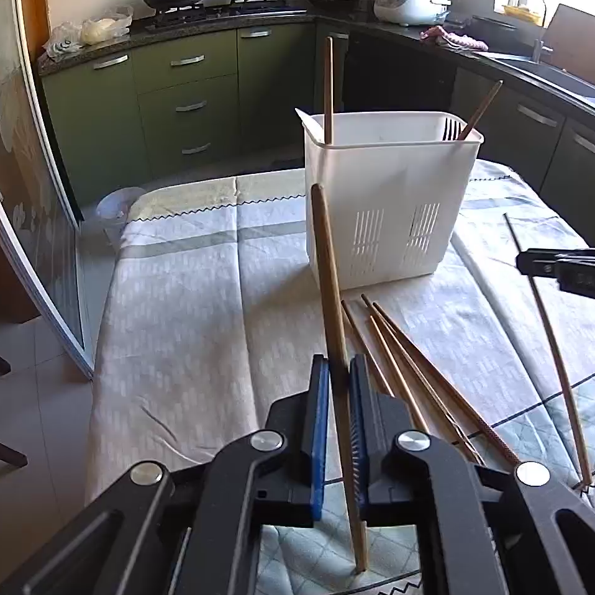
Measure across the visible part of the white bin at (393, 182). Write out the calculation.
Physical size: about 16.2 cm
Edges: (389, 280), (390, 112)
Size in the image = sqrt((390 - 389)^2 + (280 - 112)^2) = 168 px
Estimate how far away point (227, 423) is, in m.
0.269
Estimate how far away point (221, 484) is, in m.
0.063
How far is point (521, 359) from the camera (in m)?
0.325
